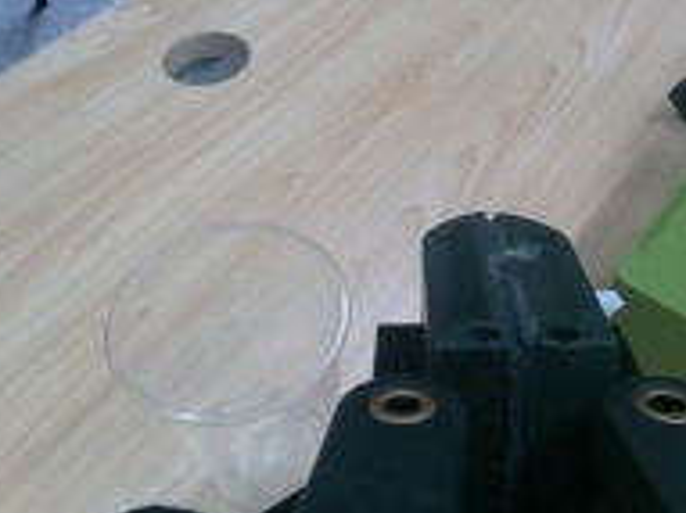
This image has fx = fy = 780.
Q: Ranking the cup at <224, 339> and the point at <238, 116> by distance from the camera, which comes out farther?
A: point at <238, 116>
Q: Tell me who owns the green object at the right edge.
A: I can't tell from the photo who owns the green object.
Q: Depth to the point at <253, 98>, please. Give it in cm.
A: 43.7
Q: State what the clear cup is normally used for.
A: Holding drinks
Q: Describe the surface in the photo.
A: It is a light wood-grain tabletop with a round hole in it.
